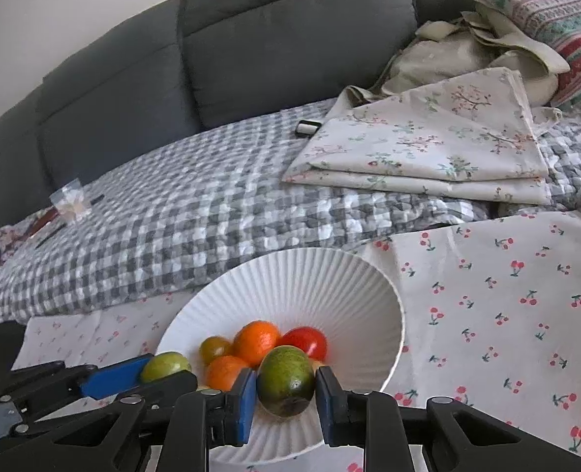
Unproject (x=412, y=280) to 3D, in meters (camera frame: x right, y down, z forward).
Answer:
(0.110, 0.039, 0.320)

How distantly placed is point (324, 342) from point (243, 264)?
13.0 centimetres

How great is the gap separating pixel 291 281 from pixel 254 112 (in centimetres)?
59.6

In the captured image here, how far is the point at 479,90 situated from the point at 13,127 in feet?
4.607

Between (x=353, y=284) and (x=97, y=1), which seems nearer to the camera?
(x=353, y=284)

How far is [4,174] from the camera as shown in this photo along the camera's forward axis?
1.024m

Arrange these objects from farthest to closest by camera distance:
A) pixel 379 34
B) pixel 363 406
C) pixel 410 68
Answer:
pixel 379 34 → pixel 410 68 → pixel 363 406

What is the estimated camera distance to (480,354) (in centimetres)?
23.8

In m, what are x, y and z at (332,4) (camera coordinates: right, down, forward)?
(0.094, -0.525, 0.703)

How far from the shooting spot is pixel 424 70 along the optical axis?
0.525 m

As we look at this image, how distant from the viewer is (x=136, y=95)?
0.889 metres

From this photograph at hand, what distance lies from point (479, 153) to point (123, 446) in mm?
425

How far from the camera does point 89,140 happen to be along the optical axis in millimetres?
950

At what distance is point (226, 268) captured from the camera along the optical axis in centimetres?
41.1

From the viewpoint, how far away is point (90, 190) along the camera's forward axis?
35.14 inches

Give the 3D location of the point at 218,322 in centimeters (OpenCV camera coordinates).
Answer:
(-6.8, 8.0, 33.6)

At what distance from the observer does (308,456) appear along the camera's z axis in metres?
0.222

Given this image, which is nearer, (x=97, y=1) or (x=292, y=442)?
(x=292, y=442)

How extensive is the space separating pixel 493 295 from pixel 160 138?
0.870 meters

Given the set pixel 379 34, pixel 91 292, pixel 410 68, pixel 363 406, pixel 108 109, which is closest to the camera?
pixel 363 406

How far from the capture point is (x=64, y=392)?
0.176m

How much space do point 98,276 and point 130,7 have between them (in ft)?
3.227

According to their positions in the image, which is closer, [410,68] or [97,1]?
[410,68]
